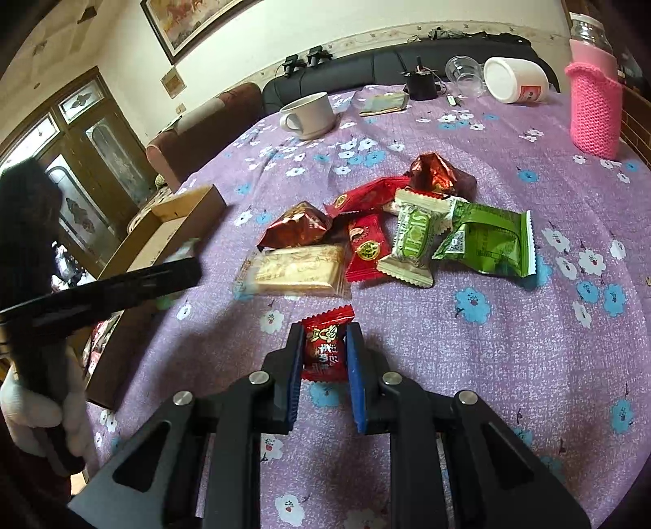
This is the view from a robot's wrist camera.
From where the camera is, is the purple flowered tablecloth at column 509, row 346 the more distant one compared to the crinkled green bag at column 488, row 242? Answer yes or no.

no

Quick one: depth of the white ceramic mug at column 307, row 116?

The camera is 34.5 cm from the white ceramic mug at column 307, row 116.

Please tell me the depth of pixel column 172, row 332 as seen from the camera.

Somewhere near 19.6 cm.

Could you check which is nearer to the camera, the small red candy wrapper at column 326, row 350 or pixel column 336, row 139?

Going with the small red candy wrapper at column 326, row 350.

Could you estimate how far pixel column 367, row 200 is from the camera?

Roughly 18.0 cm from the viewpoint.

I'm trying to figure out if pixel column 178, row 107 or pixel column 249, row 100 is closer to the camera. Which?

pixel column 249, row 100

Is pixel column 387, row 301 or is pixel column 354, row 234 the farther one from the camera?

That would be pixel column 354, row 234.

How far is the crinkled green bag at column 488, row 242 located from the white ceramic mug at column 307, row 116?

Roughly 34.0 cm in a straight line.

